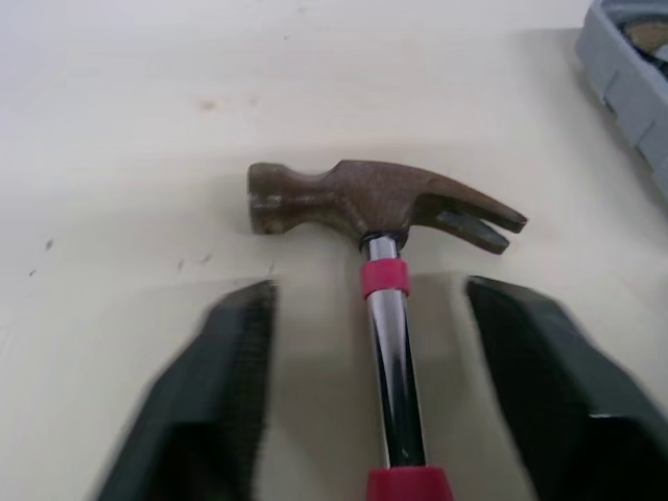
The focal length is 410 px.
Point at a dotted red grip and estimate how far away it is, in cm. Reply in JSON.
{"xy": [383, 273], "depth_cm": 9.9}
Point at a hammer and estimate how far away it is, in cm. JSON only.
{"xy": [372, 200], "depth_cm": 10.8}
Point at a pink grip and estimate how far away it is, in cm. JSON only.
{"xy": [395, 484], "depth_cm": 7.5}
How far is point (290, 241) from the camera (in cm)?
11.2
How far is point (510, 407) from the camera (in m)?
0.081
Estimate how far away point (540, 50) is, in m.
0.162
